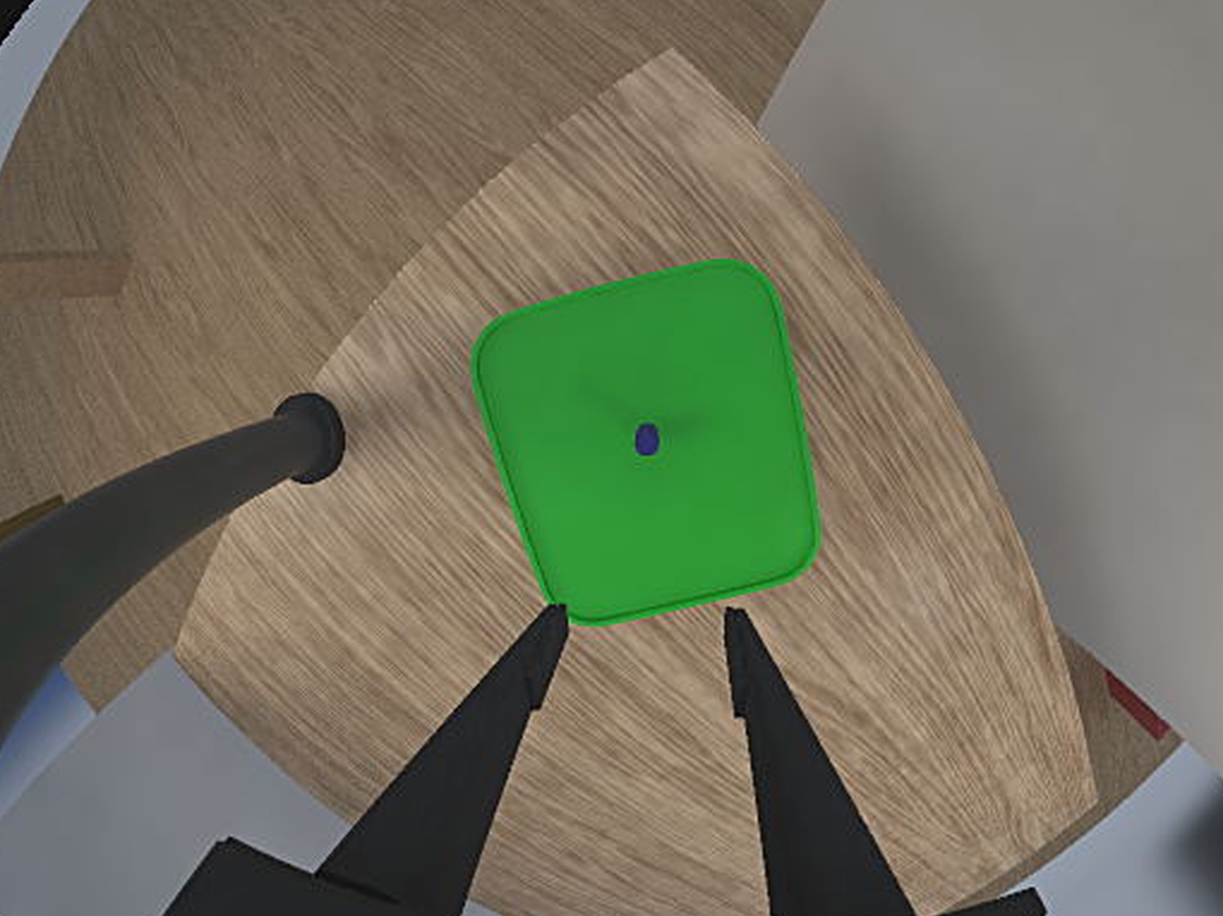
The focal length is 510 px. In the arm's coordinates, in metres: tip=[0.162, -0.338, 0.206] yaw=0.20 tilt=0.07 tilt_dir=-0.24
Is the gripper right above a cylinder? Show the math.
Cylinder: at (646, 440)
Going straight down, the gripper lands at: (647, 449)
Offset right in the image ≈ -0.001 m
Offset up in the image ≈ 0.007 m
Image right, in the arm's axes = (cos(yaw), sin(yaw)) = (cos(0.20), sin(0.20)) = (0.980, 0.199)
Image up, in the arm's axes = (-sin(yaw), cos(yaw)) = (-0.199, 0.980)
Move = offset right * image right + offset up * image up = -0.001 * (0.980, 0.199) + 0.007 * (-0.199, 0.980) = (-0.002, 0.007) m
Goal = tip + move = (0.162, -0.338) + (-0.002, 0.007) = (0.160, -0.331) m
Distance to move = sqrt((-0.002)^2 + 0.007^2) = 0.007 m
Lined up (within 0.02 m)? 0.007 < 0.02, so yes
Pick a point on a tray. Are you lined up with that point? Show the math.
Tray: at (706, 411)
Going straight down, the gripper lands at: (647, 449)
Offset right in the image ≈ 0.050 m
Offset up in the image ≈ 0.024 m
Image right, in the arm's axes = (cos(yaw), sin(yaw)) = (cos(0.20), sin(0.20)) = (0.980, 0.199)
Image up, in the arm's axes = (-sin(yaw), cos(yaw)) = (-0.199, 0.980)
Move = offset right * image right + offset up * image up = 0.050 * (0.980, 0.199) + 0.024 * (-0.199, 0.980) = (0.044, 0.033) m
Goal = tip + move = (0.162, -0.338) + (0.044, 0.033) = (0.206, -0.305) m
Distance to move = sqrt(0.044^2 + 0.033^2) = 0.055 m
Lined up (within 0.02 m)? 0.055 >= 0.02, so no
